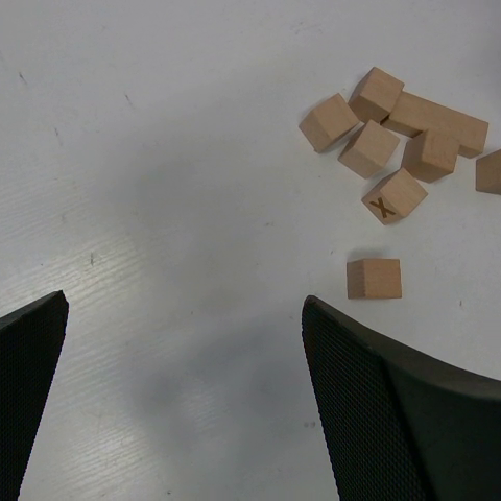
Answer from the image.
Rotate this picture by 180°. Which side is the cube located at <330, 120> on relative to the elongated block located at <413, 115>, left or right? right
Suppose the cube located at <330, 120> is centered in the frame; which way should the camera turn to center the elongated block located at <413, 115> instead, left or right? right
